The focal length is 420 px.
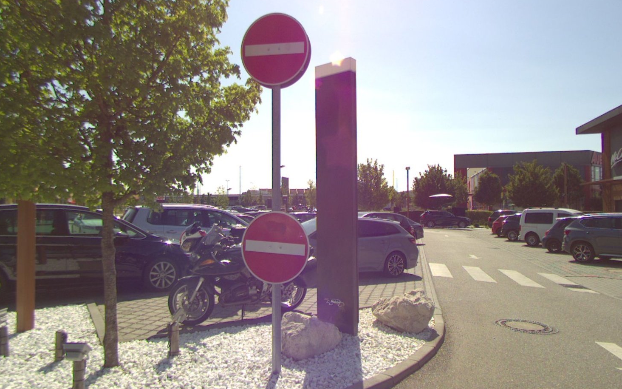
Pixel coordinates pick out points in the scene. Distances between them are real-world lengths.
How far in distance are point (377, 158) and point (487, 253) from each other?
606 inches

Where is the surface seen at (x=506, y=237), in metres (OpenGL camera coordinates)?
(12.40, -2.60, -27.12)

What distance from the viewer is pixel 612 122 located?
3685 centimetres

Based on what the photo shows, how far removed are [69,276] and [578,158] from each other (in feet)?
291

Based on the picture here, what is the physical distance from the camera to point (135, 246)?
7.45 m

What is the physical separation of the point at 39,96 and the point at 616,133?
45.1 meters

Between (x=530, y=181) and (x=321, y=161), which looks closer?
(x=321, y=161)

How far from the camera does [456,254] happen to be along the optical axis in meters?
16.3

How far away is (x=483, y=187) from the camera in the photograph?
72.9 meters

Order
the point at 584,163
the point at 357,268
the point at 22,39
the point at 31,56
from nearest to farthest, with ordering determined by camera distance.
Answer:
the point at 22,39, the point at 31,56, the point at 357,268, the point at 584,163

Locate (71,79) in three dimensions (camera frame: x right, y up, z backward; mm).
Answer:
(-1575, 727, -2739)

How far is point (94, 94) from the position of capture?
9.27ft

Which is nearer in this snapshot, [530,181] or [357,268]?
[357,268]

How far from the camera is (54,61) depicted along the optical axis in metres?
2.66

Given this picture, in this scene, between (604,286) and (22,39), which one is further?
(604,286)

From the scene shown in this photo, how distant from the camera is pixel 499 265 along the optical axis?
13.4m

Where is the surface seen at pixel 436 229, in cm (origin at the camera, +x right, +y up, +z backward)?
(1035, -279, -3520)

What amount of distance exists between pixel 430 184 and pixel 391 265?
38542 millimetres

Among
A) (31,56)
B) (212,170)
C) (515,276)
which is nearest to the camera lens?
(31,56)

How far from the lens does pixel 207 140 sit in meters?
3.44

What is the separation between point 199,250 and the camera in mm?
5305

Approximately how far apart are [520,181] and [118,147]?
47.5 m

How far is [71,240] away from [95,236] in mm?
1618
